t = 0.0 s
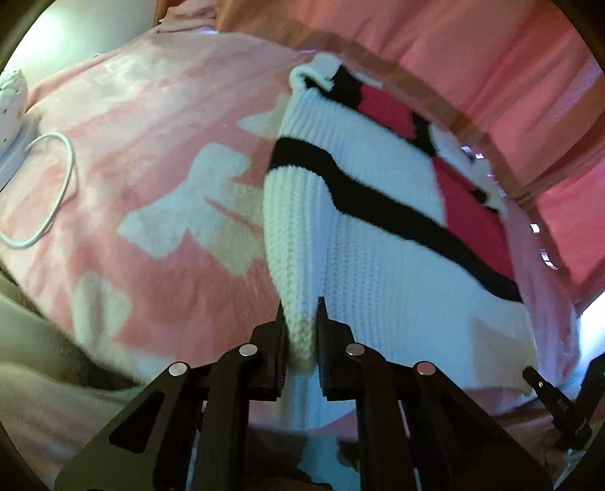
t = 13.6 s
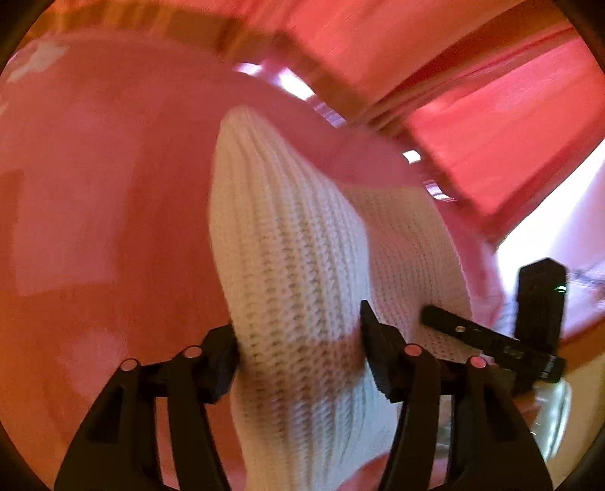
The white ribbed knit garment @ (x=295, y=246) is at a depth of 10cm.
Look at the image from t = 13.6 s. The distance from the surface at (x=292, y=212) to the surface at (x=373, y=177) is 28cm.
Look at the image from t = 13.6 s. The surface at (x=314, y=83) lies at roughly 33cm from the camera.
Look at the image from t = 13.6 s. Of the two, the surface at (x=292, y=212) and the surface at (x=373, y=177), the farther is the surface at (x=373, y=177).
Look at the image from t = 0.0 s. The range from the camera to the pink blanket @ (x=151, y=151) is 15cm.
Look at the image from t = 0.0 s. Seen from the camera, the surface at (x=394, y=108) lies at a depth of 31cm.
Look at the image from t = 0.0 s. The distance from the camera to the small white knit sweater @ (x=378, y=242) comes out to 17cm.
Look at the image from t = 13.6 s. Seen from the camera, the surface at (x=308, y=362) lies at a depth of 9cm.
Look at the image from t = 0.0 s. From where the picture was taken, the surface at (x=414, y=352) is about 15cm away.
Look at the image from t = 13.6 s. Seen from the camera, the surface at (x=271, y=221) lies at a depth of 10cm.
